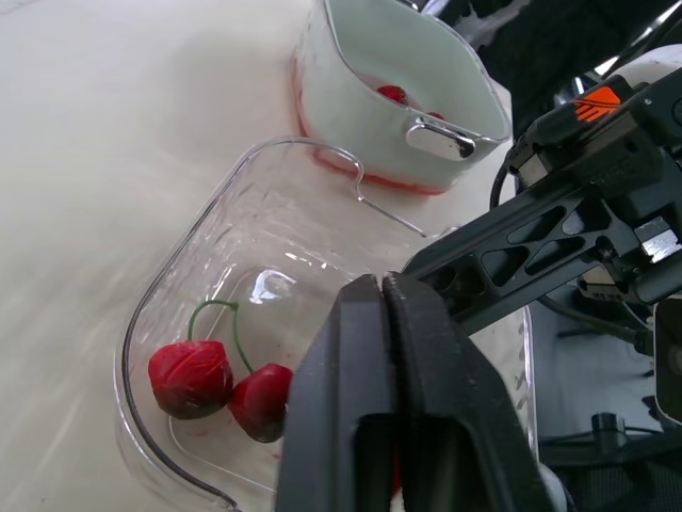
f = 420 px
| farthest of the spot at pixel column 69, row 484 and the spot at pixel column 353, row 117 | The spot at pixel column 353, row 117. |
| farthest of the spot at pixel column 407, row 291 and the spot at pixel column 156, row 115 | The spot at pixel column 156, row 115. |
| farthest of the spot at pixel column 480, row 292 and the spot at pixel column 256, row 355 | The spot at pixel column 256, row 355. |
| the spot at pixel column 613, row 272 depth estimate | 12.3 centimeters. |
